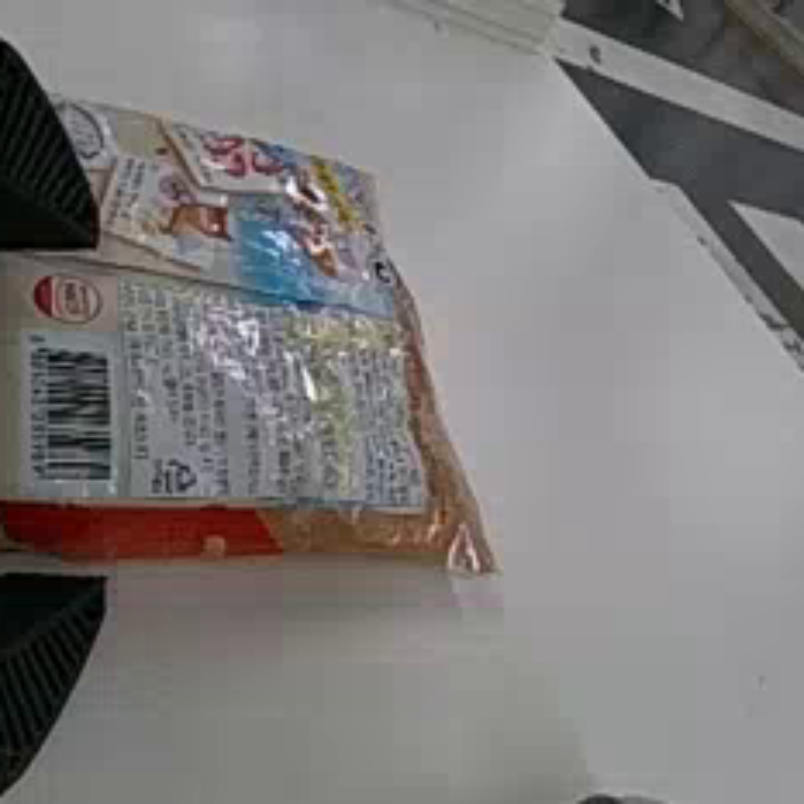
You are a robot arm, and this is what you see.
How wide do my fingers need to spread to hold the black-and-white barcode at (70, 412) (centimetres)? Approximately 1.8 centimetres
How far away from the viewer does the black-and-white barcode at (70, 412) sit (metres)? Approximately 0.169 metres
